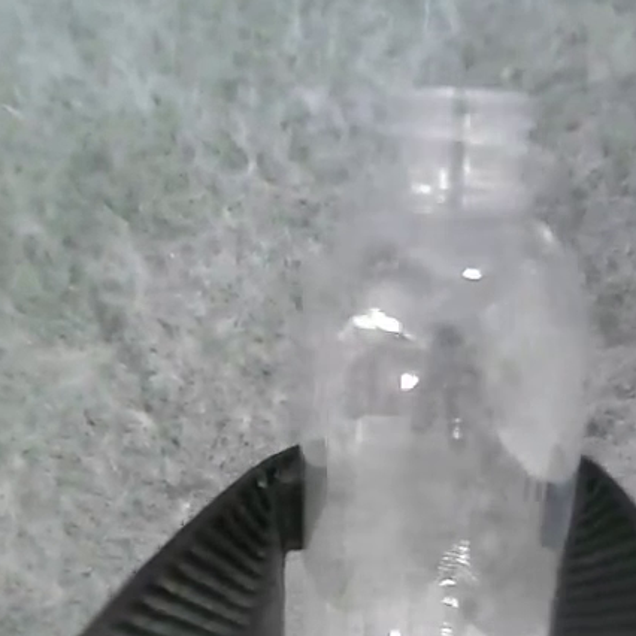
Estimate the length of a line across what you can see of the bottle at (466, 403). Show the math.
True size ≈ 5.4 cm
Endpoints: (309, 400), (585, 406)
Size in pixels = √((585 - 309)² + (406 - 400)²) = 276 px
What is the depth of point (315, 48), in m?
0.113
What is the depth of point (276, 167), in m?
0.120
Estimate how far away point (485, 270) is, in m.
0.119
